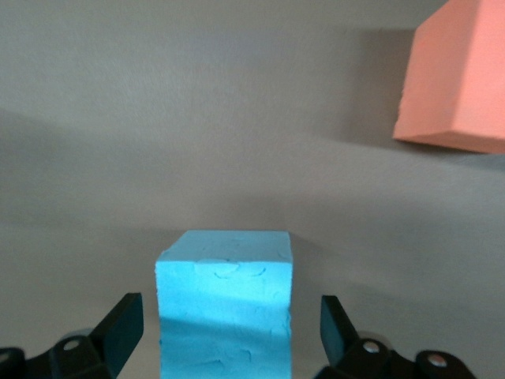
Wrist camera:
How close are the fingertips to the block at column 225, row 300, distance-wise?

about 34 mm

